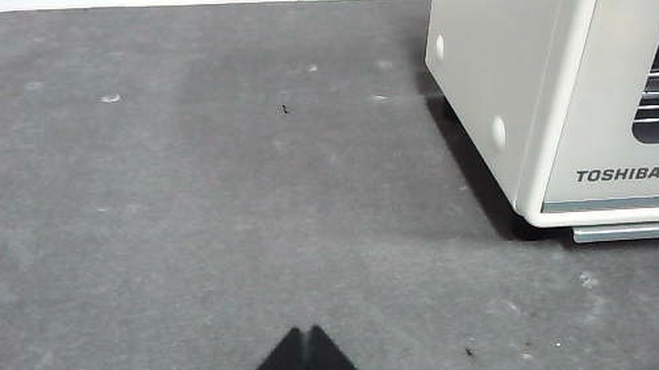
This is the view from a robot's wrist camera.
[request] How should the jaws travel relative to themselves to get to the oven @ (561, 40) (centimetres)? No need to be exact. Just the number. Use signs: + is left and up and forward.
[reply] (-11, 5, 16)
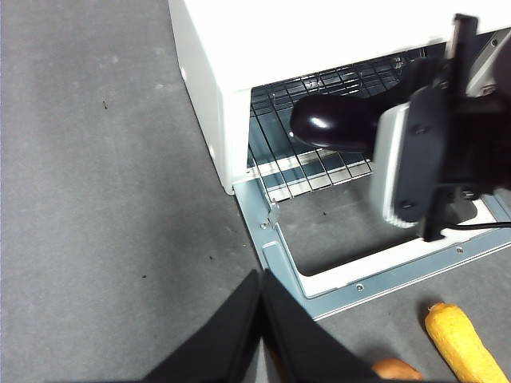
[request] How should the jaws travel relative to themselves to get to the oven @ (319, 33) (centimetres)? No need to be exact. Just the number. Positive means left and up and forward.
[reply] (-4, 9, 21)
